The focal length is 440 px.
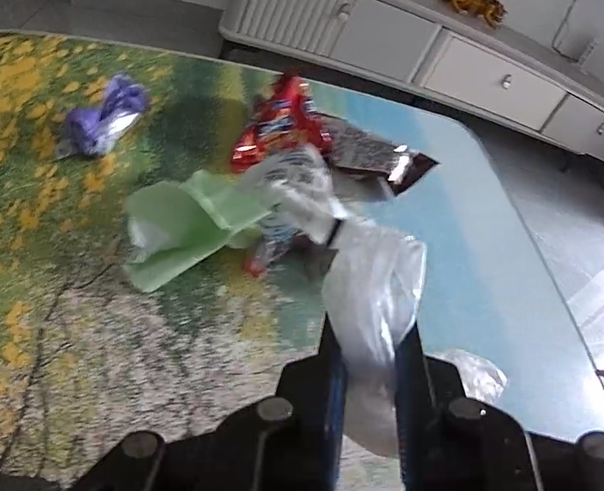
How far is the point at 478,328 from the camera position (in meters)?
0.30

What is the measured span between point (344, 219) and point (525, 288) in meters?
0.21

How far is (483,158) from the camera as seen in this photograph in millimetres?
472

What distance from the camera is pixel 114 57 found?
37.0 centimetres

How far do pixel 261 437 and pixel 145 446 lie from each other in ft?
0.07

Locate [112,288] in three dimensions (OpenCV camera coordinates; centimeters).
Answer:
(-10.9, 2.6, 23.5)

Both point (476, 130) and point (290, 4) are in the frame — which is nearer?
point (290, 4)

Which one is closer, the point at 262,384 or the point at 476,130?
the point at 262,384

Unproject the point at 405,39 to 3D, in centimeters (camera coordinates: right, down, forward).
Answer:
(31.0, -64.1, 123.3)

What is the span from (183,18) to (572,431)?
1.62m

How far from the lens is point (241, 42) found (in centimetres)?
121.2

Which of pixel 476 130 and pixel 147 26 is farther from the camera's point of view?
pixel 476 130

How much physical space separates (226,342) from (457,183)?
29.0 cm

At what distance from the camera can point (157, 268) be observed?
23.8 centimetres

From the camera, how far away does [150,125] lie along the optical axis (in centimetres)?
32.9

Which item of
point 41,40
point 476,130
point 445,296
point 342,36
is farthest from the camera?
point 476,130

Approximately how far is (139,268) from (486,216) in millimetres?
317

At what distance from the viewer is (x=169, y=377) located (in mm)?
214

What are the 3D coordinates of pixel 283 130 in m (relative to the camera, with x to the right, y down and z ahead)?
(-0.016, -0.091, 0.344)

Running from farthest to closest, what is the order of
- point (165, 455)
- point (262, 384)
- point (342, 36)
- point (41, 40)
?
point (342, 36) → point (41, 40) → point (262, 384) → point (165, 455)

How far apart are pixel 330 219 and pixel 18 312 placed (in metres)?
0.18

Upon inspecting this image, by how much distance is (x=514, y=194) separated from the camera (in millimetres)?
1423

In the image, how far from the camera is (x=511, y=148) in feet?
5.50
